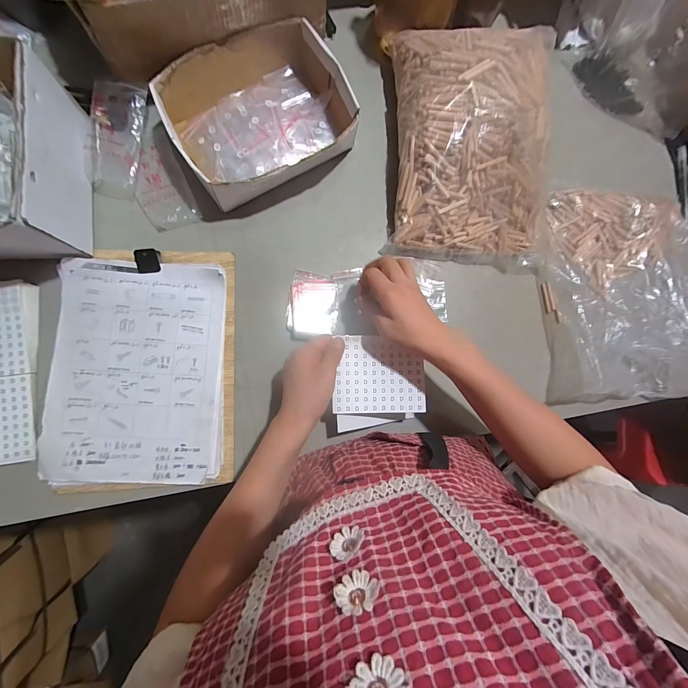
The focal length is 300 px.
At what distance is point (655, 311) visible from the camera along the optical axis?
0.474 m

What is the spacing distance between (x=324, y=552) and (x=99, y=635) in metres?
1.497

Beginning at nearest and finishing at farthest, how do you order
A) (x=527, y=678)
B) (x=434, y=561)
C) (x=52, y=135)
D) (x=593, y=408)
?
(x=527, y=678) → (x=434, y=561) → (x=52, y=135) → (x=593, y=408)

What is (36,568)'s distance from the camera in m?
0.802

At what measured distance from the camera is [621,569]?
0.197m

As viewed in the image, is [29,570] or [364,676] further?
[29,570]

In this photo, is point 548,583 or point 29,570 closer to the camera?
point 548,583

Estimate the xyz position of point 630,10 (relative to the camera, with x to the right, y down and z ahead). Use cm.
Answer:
(48.9, -57.0, 50.8)

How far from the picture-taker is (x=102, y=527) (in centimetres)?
107.4

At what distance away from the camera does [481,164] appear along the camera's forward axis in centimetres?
42.6

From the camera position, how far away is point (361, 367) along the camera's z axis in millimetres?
399

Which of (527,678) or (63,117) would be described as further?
(63,117)

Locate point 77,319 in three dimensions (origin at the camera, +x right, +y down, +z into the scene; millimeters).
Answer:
(-352, -32, 393)

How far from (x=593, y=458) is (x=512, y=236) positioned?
0.327 m

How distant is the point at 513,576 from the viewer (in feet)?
0.550

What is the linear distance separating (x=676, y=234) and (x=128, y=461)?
3.065 ft

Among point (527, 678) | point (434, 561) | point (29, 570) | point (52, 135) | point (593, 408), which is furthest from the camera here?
point (29, 570)

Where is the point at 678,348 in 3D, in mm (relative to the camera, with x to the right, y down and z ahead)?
(530, 7, 471)

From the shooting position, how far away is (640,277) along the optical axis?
1.606 feet

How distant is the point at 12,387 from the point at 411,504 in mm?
628

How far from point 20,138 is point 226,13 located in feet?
0.925

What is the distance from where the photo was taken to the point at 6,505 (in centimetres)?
70.4

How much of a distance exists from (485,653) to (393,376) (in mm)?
274
